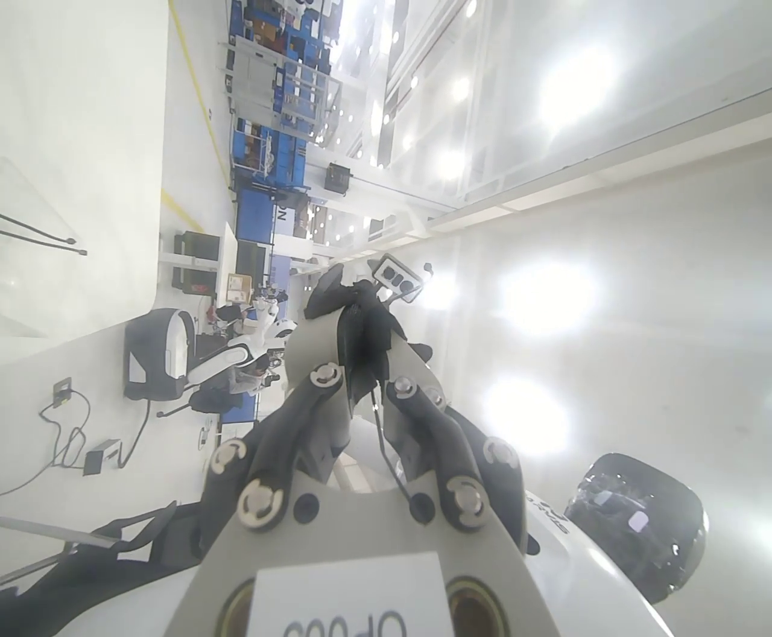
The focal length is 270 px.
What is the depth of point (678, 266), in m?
3.415
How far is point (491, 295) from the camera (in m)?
5.313
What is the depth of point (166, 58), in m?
0.487
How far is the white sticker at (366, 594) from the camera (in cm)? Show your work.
Real size ≈ 3.5 cm
Opposite edges: (253, 594), (446, 594)
Size in the image = 446 − 253 = 193 px
Depth = focal length × real size ÷ size in the image = 270 × 3.5 ÷ 193 = 4.9 cm
